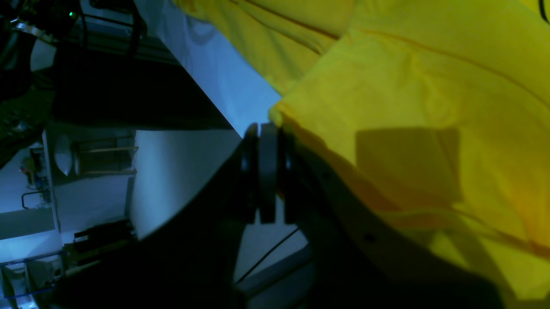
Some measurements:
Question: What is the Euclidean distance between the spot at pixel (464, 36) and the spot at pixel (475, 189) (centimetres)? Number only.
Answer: 7.9

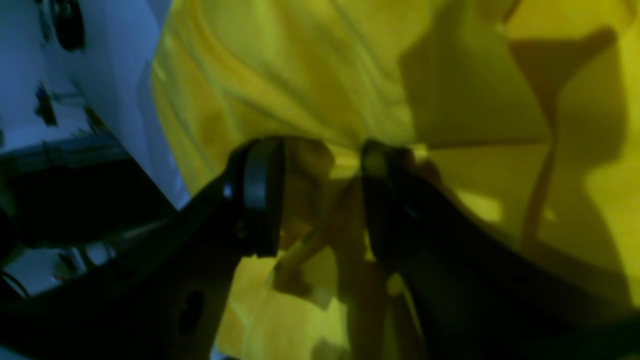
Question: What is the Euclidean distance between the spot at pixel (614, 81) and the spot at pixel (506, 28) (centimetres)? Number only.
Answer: 3.0

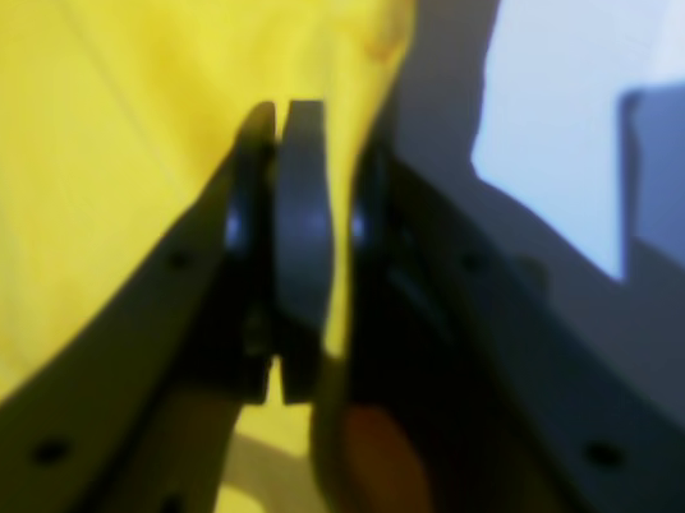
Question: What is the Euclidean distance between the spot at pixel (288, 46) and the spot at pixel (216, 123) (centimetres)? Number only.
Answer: 2.4

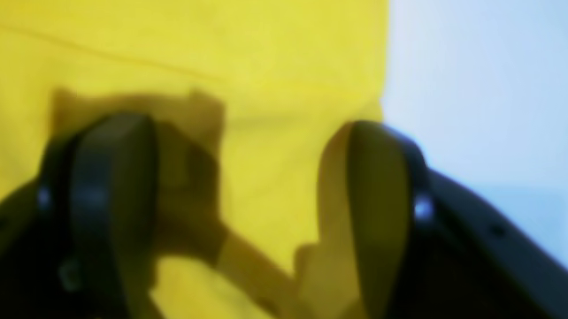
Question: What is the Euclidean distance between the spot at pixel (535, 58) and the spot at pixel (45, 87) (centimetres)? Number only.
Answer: 12.1

